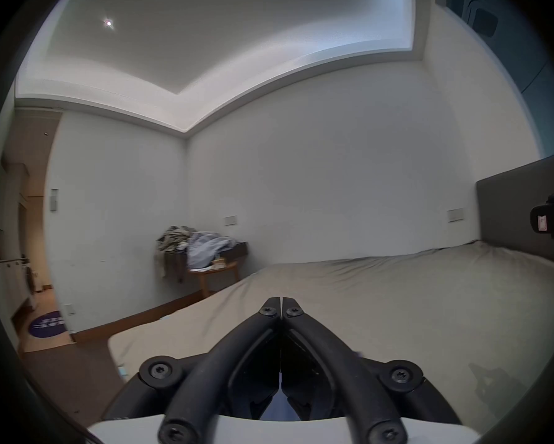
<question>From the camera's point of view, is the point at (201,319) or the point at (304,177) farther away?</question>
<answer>the point at (304,177)</answer>
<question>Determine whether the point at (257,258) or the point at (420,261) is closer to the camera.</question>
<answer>the point at (420,261)</answer>
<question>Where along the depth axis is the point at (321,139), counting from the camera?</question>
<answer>about 145 centimetres</answer>
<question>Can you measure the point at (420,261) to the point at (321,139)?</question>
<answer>about 128 centimetres</answer>
